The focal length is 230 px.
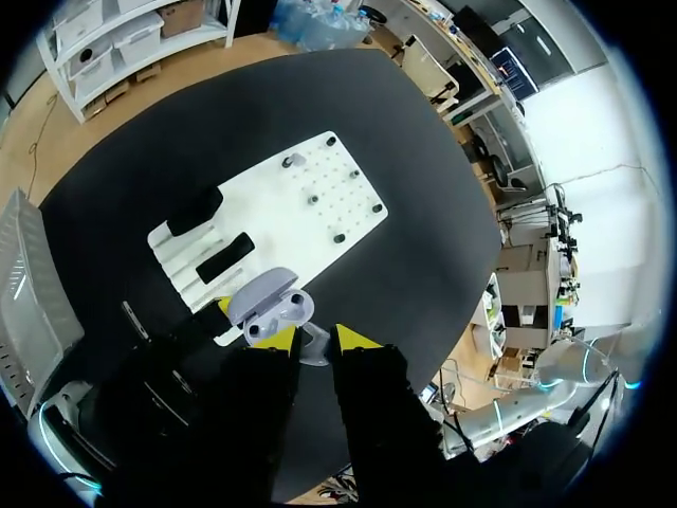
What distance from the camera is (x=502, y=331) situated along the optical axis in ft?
4.413

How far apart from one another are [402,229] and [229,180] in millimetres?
268

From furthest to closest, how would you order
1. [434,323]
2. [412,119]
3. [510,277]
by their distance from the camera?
[510,277], [412,119], [434,323]

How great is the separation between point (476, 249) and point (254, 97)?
0.548 metres

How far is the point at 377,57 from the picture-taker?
411mm

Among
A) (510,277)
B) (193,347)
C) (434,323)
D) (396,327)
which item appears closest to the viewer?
(193,347)

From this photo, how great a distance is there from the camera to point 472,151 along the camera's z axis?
1.729 metres

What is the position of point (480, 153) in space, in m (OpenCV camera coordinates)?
(1.516, -0.904, 1.647)

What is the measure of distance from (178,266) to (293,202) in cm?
15.8

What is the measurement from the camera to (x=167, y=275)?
202 mm

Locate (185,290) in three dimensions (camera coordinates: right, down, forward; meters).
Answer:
(-0.153, 0.048, 0.209)

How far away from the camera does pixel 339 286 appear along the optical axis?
11.49 inches

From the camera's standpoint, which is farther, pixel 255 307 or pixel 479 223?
pixel 479 223

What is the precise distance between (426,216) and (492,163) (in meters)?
1.711

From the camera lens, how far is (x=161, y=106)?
0.213 meters

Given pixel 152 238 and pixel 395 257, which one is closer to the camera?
pixel 152 238

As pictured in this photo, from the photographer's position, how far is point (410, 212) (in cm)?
36.2

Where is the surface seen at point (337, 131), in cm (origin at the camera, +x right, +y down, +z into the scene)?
(2.1, -18.3, 32.2)

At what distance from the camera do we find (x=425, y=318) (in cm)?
35.3

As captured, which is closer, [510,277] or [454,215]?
[454,215]

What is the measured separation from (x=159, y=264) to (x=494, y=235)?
73.0cm

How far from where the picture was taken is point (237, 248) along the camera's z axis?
8.36 inches

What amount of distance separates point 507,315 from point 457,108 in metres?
2.125
